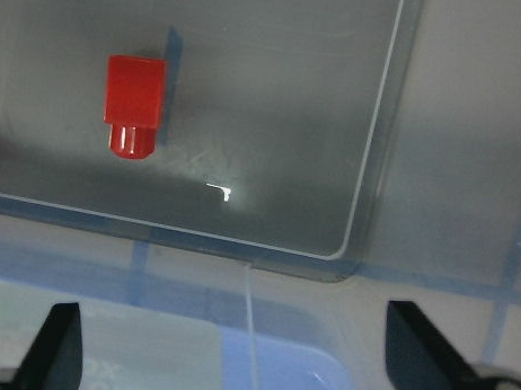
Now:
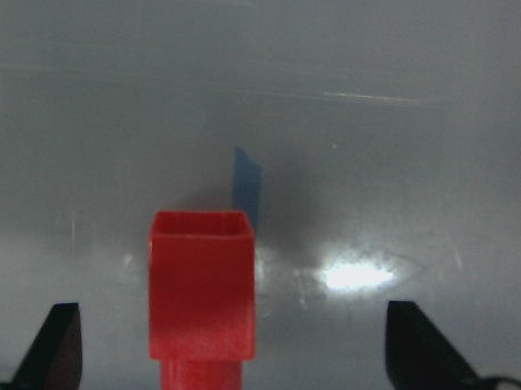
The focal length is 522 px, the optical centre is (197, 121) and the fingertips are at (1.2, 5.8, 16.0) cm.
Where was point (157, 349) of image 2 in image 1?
[109, 118]
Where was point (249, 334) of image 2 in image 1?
[158, 114]
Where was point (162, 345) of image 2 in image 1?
[112, 116]
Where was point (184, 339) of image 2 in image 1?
[124, 113]
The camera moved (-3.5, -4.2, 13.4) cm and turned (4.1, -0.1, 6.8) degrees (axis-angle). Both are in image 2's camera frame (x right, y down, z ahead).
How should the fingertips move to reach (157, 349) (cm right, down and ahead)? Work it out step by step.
In image 1: (109, 118)
Lens distortion: small
Corrected for the turn = (109, 118) rotated by (-4.1, 0.1, -6.8) degrees = (112, 166)
Parallax in y = 166 - 349 = -183 px
Pixels from centre = 166 - 121 = 45 px
Depth = (focal length × move down - pixels from centre × move ahead) / parallax = (522 × (-4.2) - 45 × 13.4) / (-183) = (-2192.4 - 603) / (-183) = -2795.4 / (-183) = 15.3 cm
Right of the camera = (x - centre x) × depth / focal length = (157 - 197) × 15.3 / 522 = -1.2 cm
Down from the camera = (y - centre y) × depth / focal length = (349 - 121) × 15.3 / 522 = 6.7 cm
From the fingertips = (right, down, depth) - fingertips = (-1.2, 6.7, 15.3) - (1.2, 5.8, 16.0) = (-2.4, 0.9, -0.7) cm
If I closed now, would that point be between the fingertips? maybe
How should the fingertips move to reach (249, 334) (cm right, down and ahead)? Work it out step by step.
In image 1: (158, 114)
Lens distortion: small
Corrected for the turn = (158, 114) rotated by (-4.1, 0.1, -6.8) degrees = (161, 156)
Parallax in y = 156 - 334 = -178 px
Pixels from centre = 156 - 121 = 35 px
Depth = (focal length × move down - pixels from centre × move ahead) / parallax = (522 × (-4.2) - 35 × 13.4) / (-178) = (-2192.4 - 469) / (-178) = -2661.4 / (-178) = 15.0 cm
Right of the camera = (x - centre x) × depth / focal length = (249 - 197) × 15.0 / 522 = 1.5 cm
Down from the camera = (y - centre y) × depth / focal length = (334 - 121) × 15.0 / 522 = 6.1 cm
From the fingertips = (right, down, depth) - fingertips = (1.5, 6.1, 15.0) - (1.2, 5.8, 16.0) = (0.3, 0.3, -1.0) cm
If I closed now, would that point be between the fingertips? yes
